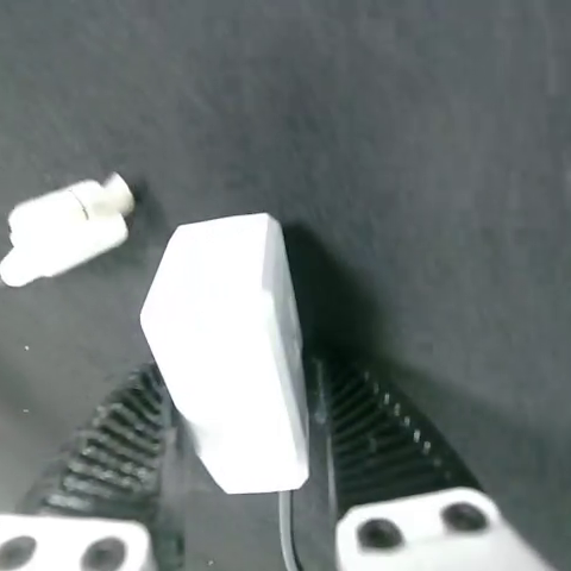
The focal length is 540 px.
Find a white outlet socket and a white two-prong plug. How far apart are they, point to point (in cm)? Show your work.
White outlet socket: pixel (231, 346), depth ≈ 9.4 cm
White two-prong plug: pixel (67, 224), depth ≈ 12.8 cm
Difference in the image plane ≈ 4.9 cm
Depth difference = 12.8 − 9.4 = 3.4 cm
Total distance = √(difference in the image plane² + depth difference²) = √(4.9² + 3.4²) = 6.0 cm
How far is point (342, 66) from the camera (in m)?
0.091
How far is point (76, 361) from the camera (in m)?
0.179
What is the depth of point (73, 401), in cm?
19.4
